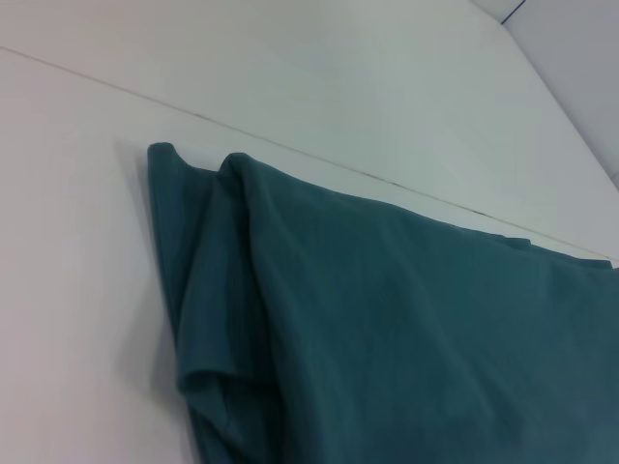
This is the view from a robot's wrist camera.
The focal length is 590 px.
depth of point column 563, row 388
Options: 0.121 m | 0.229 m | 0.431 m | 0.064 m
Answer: 0.431 m
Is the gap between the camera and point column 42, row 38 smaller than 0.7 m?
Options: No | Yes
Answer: Yes
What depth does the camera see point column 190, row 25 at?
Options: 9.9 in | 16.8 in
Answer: 16.8 in
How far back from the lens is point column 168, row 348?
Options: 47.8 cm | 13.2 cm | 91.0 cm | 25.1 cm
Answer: 25.1 cm
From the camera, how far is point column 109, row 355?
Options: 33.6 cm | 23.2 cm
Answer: 23.2 cm
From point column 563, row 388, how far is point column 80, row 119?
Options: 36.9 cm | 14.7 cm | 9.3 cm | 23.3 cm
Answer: 36.9 cm
